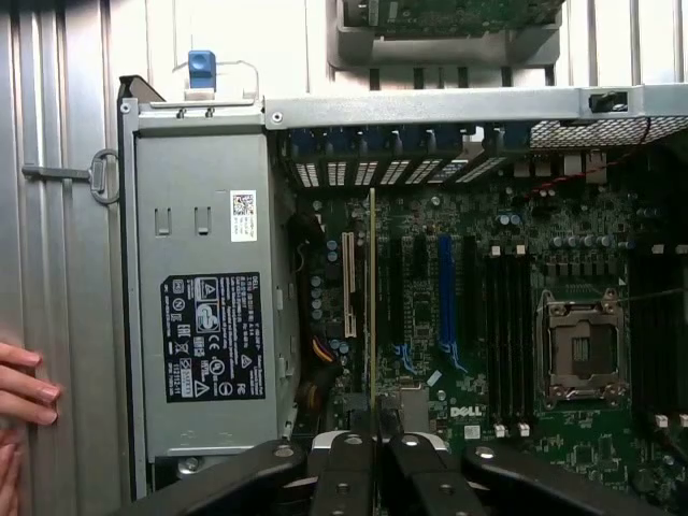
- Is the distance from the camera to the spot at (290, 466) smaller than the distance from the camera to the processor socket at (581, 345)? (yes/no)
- Yes.
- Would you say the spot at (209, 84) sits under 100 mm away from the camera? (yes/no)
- No.
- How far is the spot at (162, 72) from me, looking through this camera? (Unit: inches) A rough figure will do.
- 15 in.
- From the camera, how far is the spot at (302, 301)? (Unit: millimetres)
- 350 mm.
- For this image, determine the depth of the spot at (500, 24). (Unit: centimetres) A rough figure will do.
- 34 cm.
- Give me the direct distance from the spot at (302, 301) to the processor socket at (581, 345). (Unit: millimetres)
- 240 mm.
